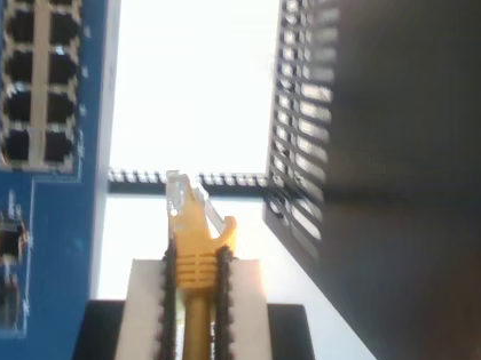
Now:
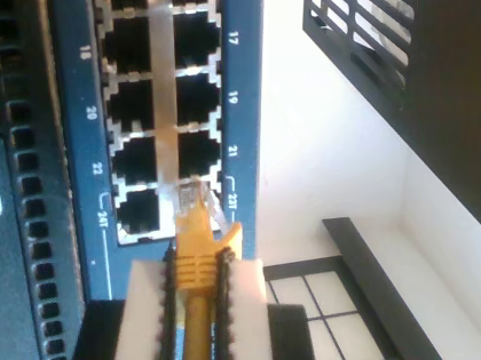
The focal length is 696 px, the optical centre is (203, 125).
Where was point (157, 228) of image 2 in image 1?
[26, 163]
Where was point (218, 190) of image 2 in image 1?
[71, 141]
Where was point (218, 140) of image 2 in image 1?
[73, 103]
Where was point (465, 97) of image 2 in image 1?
[351, 231]
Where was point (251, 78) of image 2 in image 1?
[97, 63]
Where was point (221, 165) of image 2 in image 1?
[75, 122]
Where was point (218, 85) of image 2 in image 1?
[76, 64]
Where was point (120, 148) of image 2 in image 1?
[8, 95]
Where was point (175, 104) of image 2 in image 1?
[47, 72]
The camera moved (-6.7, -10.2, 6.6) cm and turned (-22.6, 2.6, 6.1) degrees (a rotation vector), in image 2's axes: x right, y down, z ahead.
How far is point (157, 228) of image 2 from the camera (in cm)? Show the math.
In image 1: (26, 163)
Lens distortion: small
With the camera's turn undone = (26, 163) rotated by (22.6, -2.6, -6.1) degrees = (-29, -100)
Shift in y = -100 - 228 = -328 px
Pixels from centre = -100 - 125 = -225 px
Depth = (focal length × move down - pixels from centre × move ahead) / shift = (696 × (-10.2) - (-225) × 6.6) / (-328) = (-7099.2 - (-1485)) / (-328) = -5614.2 / (-328) = 17.1 cm
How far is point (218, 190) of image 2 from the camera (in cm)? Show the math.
In image 1: (71, 141)
Lens distortion: small
With the camera's turn undone = (71, 141) rotated by (22.6, -2.6, -6.1) degrees = (14, -129)
Shift in y = -129 - 190 = -319 px
Pixels from centre = -129 - 125 = -254 px
Depth = (focal length × move down - pixels from centre × move ahead) / shift = (696 × (-10.2) - (-254) × 6.6) / (-319) = (-7099.2 - (-1676.4)) / (-319) = -5422.8 / (-319) = 17.0 cm
